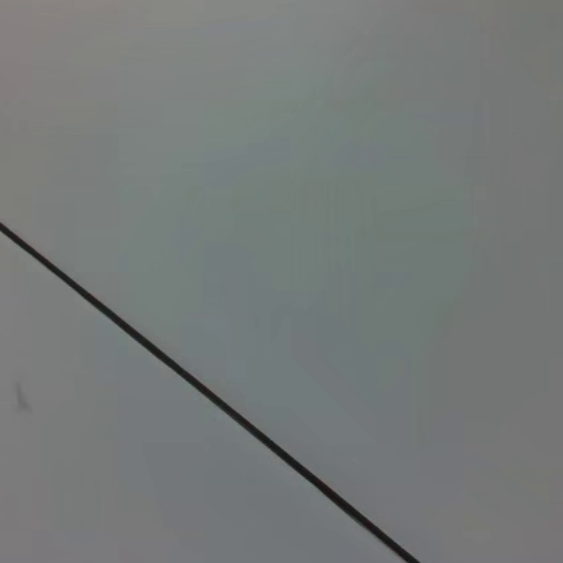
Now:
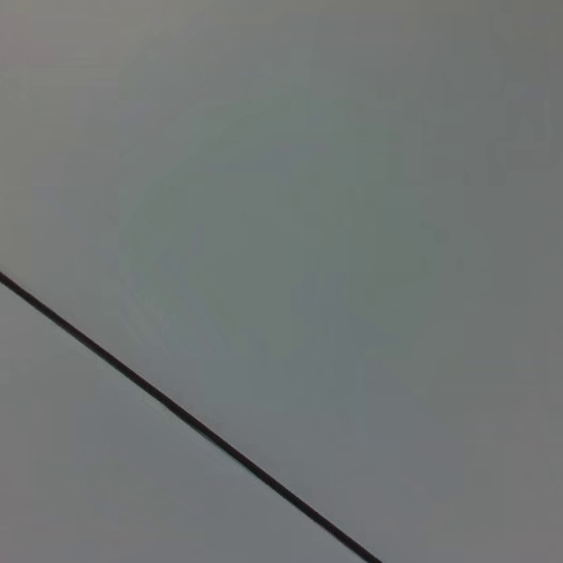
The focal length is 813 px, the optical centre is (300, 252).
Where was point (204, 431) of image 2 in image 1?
[358, 517]
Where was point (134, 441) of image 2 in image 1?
[290, 524]
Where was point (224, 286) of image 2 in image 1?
[375, 371]
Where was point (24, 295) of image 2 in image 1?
[187, 377]
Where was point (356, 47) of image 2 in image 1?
[501, 134]
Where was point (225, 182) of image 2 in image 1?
[374, 268]
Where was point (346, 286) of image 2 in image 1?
[498, 373]
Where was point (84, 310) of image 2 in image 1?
[241, 392]
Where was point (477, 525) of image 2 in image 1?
out of view
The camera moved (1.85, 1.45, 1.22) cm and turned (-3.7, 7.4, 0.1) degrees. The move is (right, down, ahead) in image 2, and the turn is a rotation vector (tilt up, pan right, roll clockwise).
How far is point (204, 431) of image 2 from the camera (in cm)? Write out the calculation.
Same point in image 1: (358, 517)
Lens distortion: small
Without the rotation = (358, 517) rotated by (3.7, -7.4, -0.1) degrees = (253, 460)
Disparity in x = 253 − 204 = 49 px
Pixels from centre = 253 − 300 = -47 px
Depth = (focal length × move right − pixels from centre × move ahead) ÷ disparity = (813 × 1.85 − (-47) × 1.22) ÷ 49 = (1504.05 − (-57.34)) ÷ 49 = 1561.39 ÷ 49 = 31.9 cm
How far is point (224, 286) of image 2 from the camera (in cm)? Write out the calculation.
Same point in image 1: (375, 371)
Lens distortion: small
Without the rotation = (375, 371) rotated by (3.7, -7.4, -0.1) degrees = (270, 317)
Disparity in x = 270 − 224 = 46 px
Pixels from centre = 270 − 300 = -30 px
Depth = (focal length × move right − pixels from centre × move ahead) ÷ disparity = (813 × 1.85 − (-30) × 1.22) ÷ 46 = (1504.05 − (-36.6)) ÷ 46 = 1540.65 ÷ 46 = 33.5 cm
